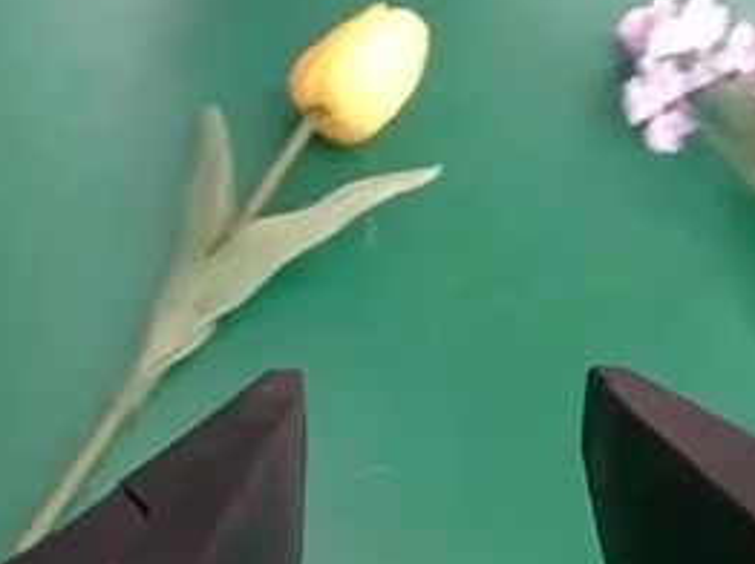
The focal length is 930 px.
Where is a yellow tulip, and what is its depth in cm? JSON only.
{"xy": [355, 73], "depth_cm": 28.2}
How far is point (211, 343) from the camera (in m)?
0.249
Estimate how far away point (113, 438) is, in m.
0.226
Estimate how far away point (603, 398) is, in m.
0.102
